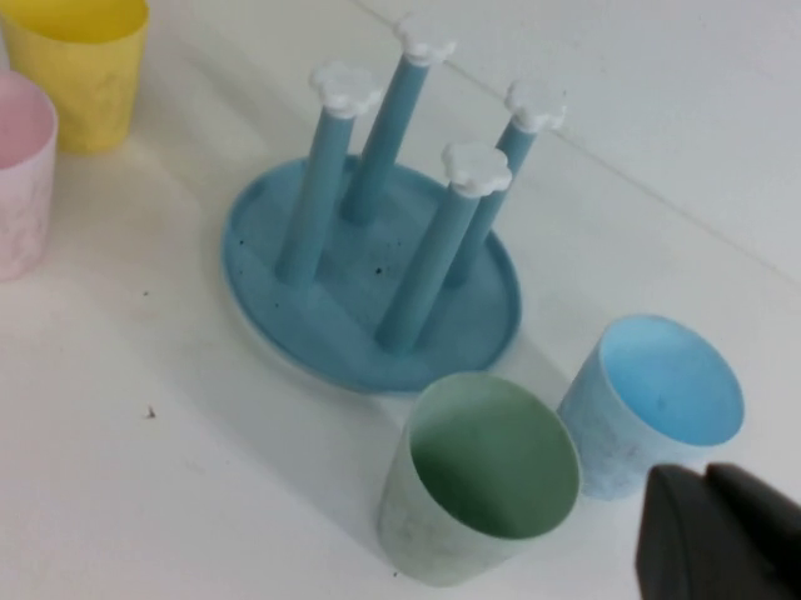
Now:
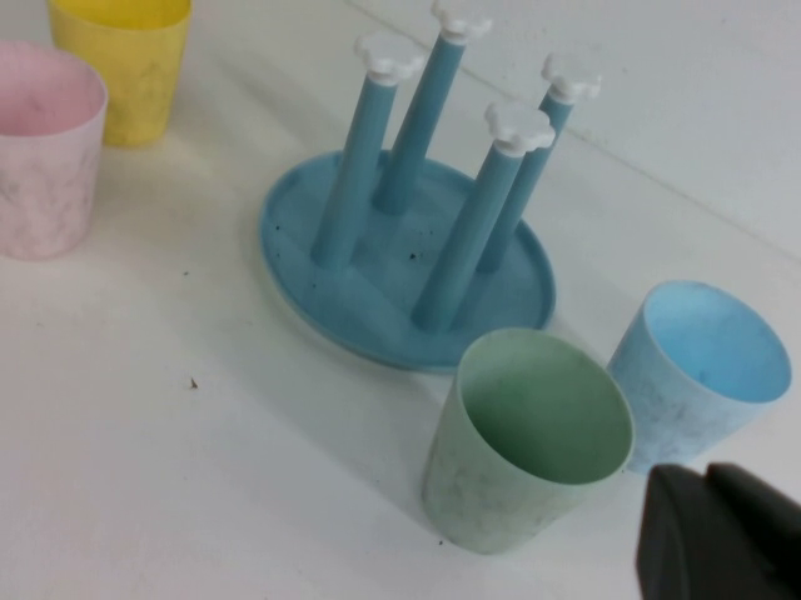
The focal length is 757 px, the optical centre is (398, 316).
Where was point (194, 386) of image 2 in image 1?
[152, 415]
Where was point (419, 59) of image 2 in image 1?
[377, 93]
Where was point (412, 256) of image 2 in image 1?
[378, 271]
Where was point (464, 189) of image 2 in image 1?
[435, 198]
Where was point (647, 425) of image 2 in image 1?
[601, 458]
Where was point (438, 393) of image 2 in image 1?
[399, 417]
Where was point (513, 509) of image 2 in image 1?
[459, 557]
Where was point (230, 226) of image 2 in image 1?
[193, 241]
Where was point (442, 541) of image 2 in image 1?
[396, 573]
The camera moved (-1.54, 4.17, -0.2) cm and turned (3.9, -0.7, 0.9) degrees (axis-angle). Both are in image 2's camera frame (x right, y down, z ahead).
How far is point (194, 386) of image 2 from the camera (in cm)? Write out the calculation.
Match in image 1: (152, 415)
Lens distortion: small
Corrected for the turn = (152, 415) rotated by (-3.9, 0.7, -0.9) degrees = (161, 471)
Disparity in y = 471 - 386 = 85 px
Pixels from centre = 471 - 316 = 155 px
Depth = (focal length · move down - pixels from centre · move ahead) / disparity = (757 · 4.17 - 155 · (-0.2)) / 85 = (3156.69 - (-31)) / 85 = 3187.69 / 85 = 37.5 cm
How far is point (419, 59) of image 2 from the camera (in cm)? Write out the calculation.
Match in image 1: (377, 93)
Lens distortion: small
Corrected for the turn = (377, 93) rotated by (-3.9, 0.7, -0.9) degrees = (384, 148)
Disparity in y = 148 - 59 = 89 px
Pixels from centre = 148 - 316 = -168 px
Depth = (focal length · move down - pixels from centre · move ahead) / disparity = (757 · 4.17 - (-168) · (-0.2)) / 89 = (3156.69 - 33.6) / 89 = 3123.09 / 89 = 35.1 cm
